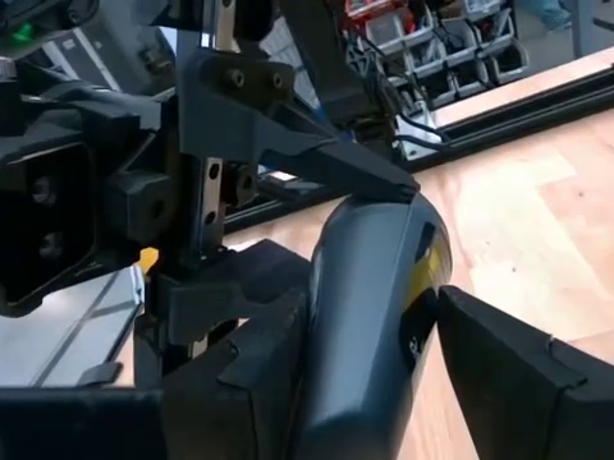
### Give the 3D distance separating pixel [431, 364] and pixel [411, 386]. Use centimetres. Format: JSON
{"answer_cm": 24.6}

### Need depth of pixel [494, 266] from the camera. Use centimetres. Format: JSON
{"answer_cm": 36.8}

### quick q: pixel [553, 110] under 34cm from the cam? Format: JSON
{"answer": false}

### Check whether pixel [352, 391] lies at a greater depth than pixel [431, 364]. Format: JSON
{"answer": false}

### Is pixel [514, 60] further away from the camera than pixel [411, 386]? Format: JSON
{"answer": true}

### depth from camera for pixel [306, 367]
Use centimetres. Format: JSON
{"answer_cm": 9.3}

